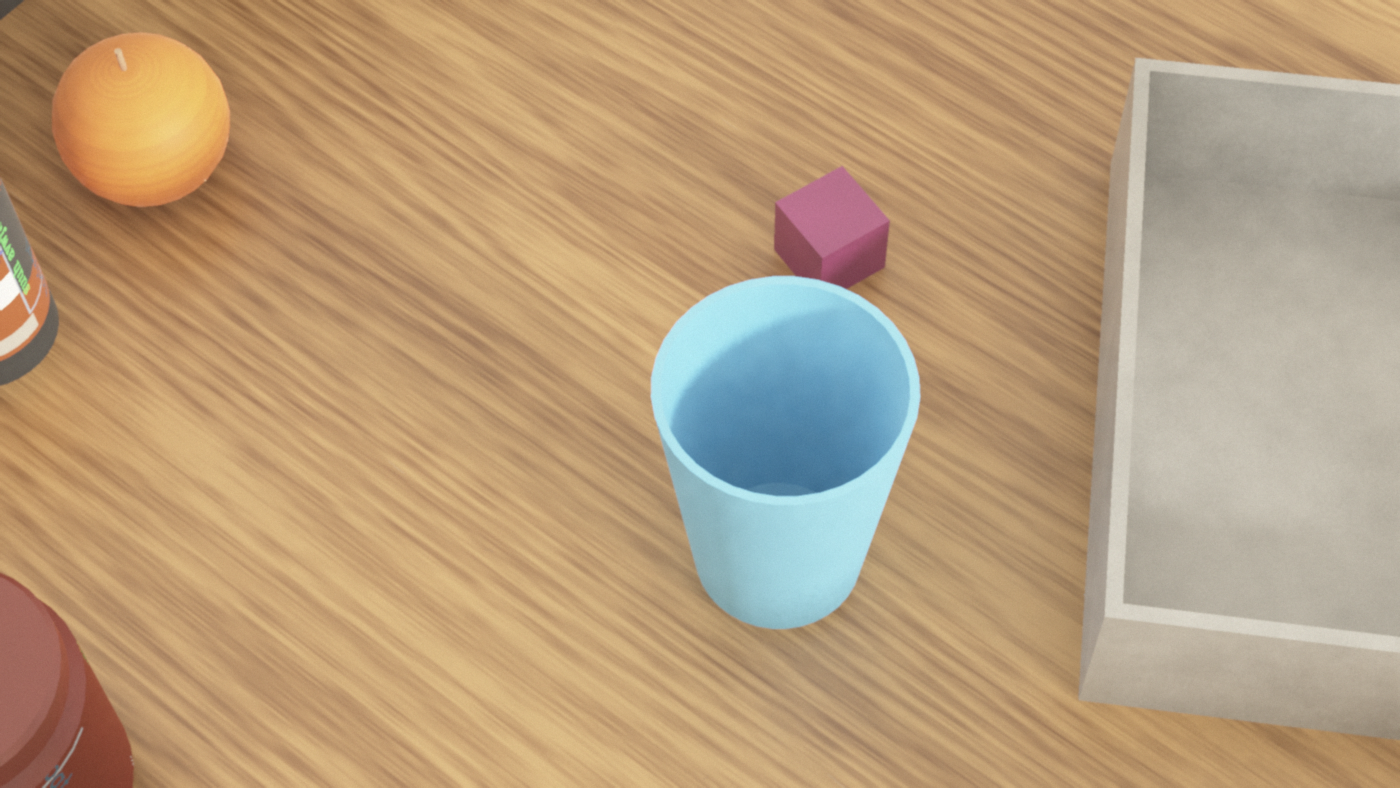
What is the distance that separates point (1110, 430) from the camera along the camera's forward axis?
794 millimetres

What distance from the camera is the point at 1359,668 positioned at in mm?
748

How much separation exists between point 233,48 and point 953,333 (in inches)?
12.53

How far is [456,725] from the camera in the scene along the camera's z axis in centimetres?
79.4

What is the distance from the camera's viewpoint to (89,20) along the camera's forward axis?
960 mm

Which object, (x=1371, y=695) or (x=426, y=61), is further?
(x=426, y=61)

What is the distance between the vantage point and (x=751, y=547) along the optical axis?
29.37 inches

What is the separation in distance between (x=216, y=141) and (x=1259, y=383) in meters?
0.401

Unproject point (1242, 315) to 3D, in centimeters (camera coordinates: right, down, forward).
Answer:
(20.4, -2.9, 87.5)

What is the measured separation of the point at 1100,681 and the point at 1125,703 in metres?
0.018

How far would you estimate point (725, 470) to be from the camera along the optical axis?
2.692 ft

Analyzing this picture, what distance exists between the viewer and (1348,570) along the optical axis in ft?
2.687

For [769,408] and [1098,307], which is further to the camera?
[1098,307]

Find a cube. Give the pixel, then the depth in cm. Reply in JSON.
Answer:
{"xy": [831, 231], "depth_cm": 86.3}

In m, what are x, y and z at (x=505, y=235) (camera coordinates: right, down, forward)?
(-0.075, -0.061, 0.901)

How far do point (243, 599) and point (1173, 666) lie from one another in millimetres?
321

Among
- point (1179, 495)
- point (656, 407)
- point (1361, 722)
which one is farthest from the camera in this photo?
point (1179, 495)

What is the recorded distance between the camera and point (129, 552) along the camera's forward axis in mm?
830
